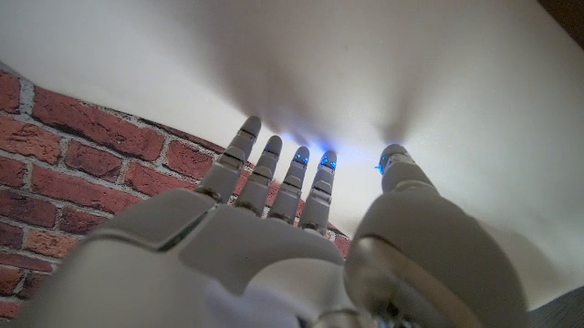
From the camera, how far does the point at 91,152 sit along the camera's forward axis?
37.3 cm

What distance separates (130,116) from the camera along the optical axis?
0.36 meters

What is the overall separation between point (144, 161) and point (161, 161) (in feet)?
0.10

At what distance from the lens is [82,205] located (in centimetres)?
40.6

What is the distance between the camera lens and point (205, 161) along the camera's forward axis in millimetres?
413

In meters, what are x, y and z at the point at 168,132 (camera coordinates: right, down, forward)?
(-0.241, -0.068, 0.384)

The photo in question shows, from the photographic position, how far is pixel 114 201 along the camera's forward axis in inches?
16.28

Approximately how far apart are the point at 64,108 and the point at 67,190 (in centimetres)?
15.1

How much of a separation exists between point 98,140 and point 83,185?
0.10 metres

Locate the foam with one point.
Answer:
(411, 74)

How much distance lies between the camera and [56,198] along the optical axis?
1.285 feet

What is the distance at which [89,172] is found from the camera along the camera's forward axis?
38.5 centimetres

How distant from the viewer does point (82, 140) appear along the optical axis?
36.3 cm

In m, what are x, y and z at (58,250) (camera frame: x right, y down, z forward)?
(-0.507, 0.156, 0.434)
